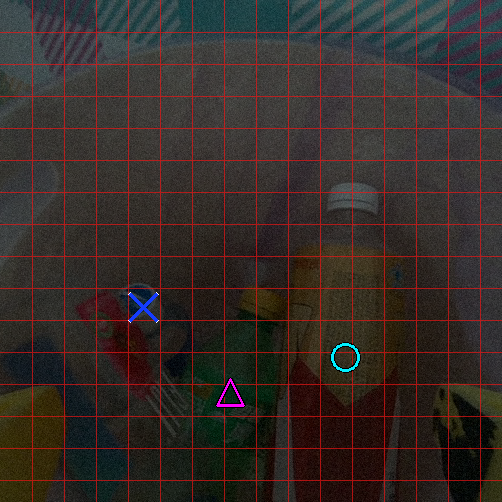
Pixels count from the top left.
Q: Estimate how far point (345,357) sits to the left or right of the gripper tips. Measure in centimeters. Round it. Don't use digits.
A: right: five centimetres
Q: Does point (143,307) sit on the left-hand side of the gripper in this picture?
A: yes
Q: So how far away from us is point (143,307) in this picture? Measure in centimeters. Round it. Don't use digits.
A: twenty-seven centimetres
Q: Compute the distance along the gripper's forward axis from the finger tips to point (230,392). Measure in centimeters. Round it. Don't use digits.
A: eleven centimetres
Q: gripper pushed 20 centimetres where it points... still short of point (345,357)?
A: no
